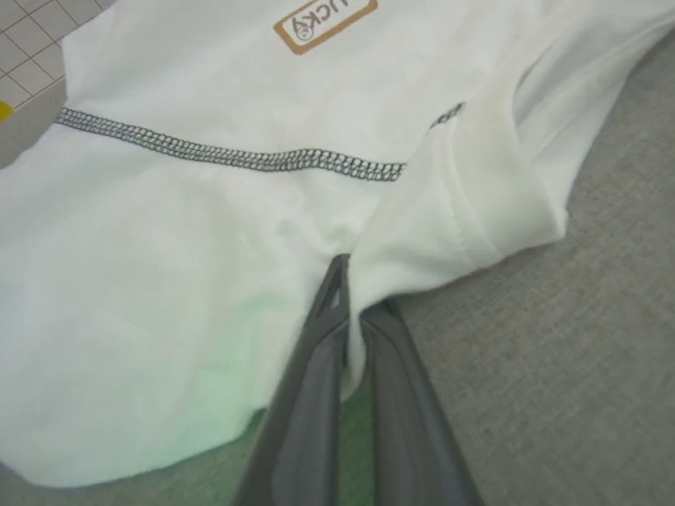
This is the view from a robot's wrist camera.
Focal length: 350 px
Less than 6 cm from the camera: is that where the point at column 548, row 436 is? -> No
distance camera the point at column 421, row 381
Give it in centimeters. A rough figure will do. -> 7 cm
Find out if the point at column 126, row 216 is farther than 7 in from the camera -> No
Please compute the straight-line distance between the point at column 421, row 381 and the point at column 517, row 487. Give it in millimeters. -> 40 mm
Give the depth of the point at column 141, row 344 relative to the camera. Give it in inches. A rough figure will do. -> 4 in
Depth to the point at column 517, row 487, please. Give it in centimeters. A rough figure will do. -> 8 cm
